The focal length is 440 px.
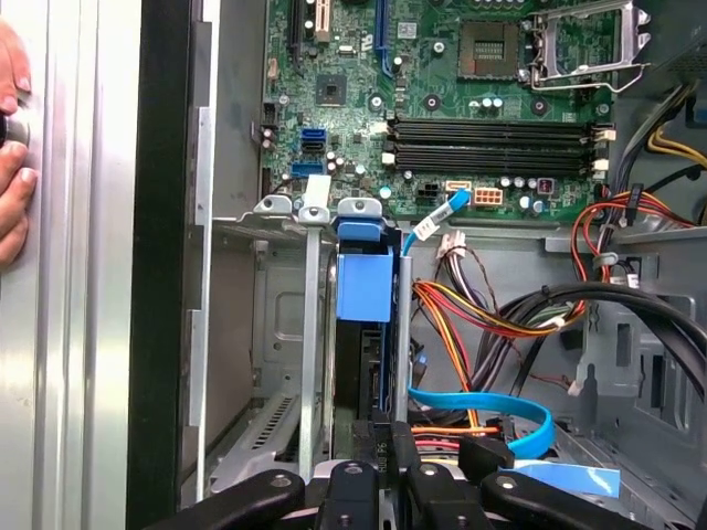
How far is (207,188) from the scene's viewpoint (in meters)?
0.163

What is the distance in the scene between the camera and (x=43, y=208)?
34.0 cm

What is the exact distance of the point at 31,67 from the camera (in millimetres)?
338

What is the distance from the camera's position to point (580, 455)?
0.261 m

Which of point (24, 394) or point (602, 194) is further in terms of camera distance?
point (24, 394)

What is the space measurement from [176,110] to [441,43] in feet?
0.718

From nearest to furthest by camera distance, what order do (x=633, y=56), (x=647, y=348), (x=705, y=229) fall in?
(x=705, y=229) → (x=633, y=56) → (x=647, y=348)

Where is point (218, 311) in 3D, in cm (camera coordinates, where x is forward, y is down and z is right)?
(24.0, 2.3, -7.5)

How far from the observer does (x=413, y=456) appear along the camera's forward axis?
0.122 m

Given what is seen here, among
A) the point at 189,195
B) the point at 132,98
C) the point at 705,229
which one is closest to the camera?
the point at 189,195

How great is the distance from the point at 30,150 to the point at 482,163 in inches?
13.59

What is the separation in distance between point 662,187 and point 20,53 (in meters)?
0.491

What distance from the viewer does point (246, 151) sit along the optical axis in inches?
11.31

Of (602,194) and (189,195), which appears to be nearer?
(189,195)

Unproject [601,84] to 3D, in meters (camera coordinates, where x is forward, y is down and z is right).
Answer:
(0.287, -0.124, 0.165)

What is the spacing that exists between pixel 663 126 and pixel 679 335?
0.154 m

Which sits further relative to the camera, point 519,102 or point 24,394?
point 24,394

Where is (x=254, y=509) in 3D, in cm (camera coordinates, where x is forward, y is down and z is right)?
(9.2, 5.1, -2.1)

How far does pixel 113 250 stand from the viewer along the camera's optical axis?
0.338 metres

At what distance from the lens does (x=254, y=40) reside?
0.293 meters

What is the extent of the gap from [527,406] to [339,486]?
0.116m

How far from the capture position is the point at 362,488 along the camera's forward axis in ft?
0.327

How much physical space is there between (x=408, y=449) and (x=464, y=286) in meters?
0.177
